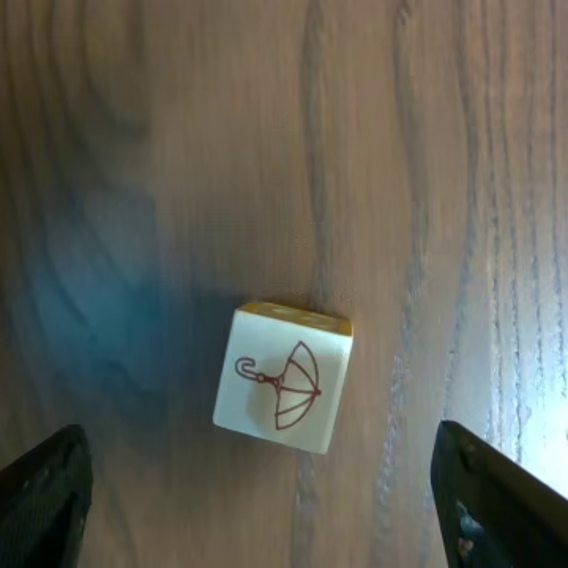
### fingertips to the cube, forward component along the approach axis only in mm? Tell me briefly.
About 34 millimeters along the axis.

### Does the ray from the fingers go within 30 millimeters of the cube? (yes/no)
Yes.

